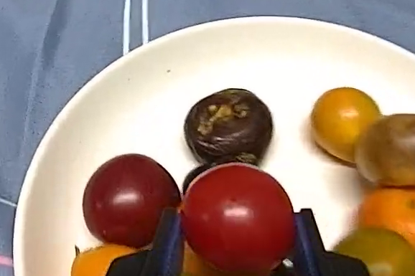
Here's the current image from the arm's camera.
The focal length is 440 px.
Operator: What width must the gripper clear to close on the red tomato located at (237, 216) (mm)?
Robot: around 30 millimetres
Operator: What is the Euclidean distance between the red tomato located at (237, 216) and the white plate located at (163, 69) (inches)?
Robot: around 5.8 inches
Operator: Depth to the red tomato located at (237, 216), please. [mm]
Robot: around 108 millimetres
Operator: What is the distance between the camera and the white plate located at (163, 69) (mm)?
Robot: around 241 millimetres
